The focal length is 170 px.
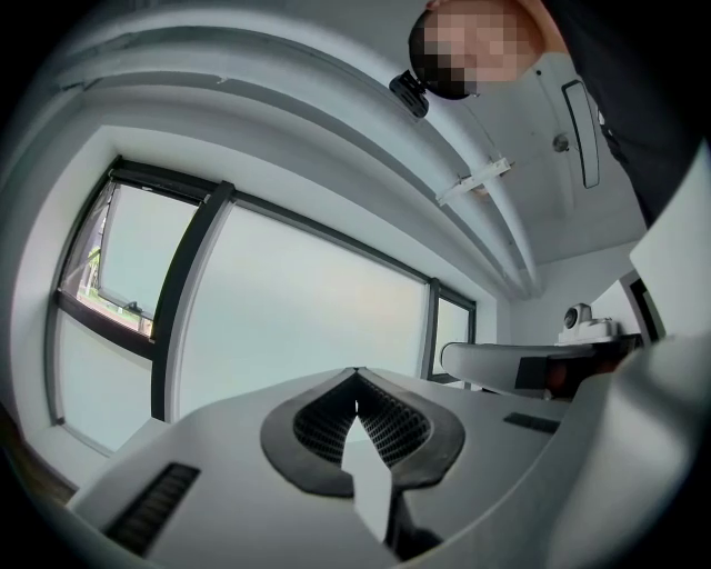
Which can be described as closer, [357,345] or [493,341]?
[357,345]

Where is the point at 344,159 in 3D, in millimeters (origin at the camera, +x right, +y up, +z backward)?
(-54, 638, -734)

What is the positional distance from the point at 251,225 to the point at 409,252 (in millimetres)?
963

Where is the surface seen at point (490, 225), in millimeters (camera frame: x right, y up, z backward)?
(888, 398, -899)

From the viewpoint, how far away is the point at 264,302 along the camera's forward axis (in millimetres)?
794

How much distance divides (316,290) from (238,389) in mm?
664

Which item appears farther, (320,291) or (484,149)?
(320,291)

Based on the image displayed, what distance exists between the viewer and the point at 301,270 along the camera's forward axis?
0.916 meters

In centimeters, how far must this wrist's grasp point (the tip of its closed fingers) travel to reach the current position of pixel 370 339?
101.0

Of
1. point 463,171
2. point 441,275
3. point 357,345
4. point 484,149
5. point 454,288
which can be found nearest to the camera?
point 484,149

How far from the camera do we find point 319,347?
896 mm

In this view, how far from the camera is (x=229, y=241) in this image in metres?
0.736

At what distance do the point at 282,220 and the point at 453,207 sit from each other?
0.989 meters

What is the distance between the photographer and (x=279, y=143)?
578 millimetres

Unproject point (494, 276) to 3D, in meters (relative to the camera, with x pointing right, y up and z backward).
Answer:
(1.518, 0.100, -1.526)

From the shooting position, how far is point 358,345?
101.8cm

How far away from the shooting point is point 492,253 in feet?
3.809

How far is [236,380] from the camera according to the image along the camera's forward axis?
0.652 m

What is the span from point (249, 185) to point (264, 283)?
0.512 m

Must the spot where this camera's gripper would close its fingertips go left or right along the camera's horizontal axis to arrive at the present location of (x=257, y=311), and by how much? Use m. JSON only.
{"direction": "left", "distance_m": 0.501}

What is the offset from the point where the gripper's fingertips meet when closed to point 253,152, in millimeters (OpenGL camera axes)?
(-425, 598, -410)

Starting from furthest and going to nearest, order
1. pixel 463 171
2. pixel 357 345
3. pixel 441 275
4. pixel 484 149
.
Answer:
pixel 441 275 > pixel 357 345 > pixel 463 171 > pixel 484 149

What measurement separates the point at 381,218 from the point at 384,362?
0.928 meters

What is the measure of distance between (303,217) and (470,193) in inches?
37.76

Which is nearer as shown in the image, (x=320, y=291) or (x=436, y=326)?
(x=320, y=291)

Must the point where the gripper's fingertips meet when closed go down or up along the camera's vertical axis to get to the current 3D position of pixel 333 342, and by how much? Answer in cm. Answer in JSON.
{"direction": "down", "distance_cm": 28.2}

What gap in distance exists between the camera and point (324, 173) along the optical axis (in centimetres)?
67.4
